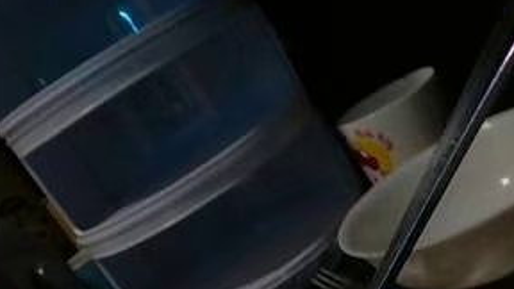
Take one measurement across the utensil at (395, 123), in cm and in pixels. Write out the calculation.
True size ≈ 7.6 cm
Endpoints: (355, 150), (442, 93)
Apparent size = √((442 - 355)² + (150 - 93)²) = 104 px
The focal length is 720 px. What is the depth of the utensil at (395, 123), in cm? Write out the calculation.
Distance from the camera = focal length × true size / apparent size = 720 × 7.6 / 104 = 52.6 cm
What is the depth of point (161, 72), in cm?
51.9
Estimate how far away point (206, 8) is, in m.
0.522
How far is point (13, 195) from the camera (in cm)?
77.5
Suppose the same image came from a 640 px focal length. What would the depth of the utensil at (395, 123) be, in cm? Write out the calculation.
Distance from the camera = focal length × true size / apparent size = 640 × 7.6 / 104 = 46.8 cm
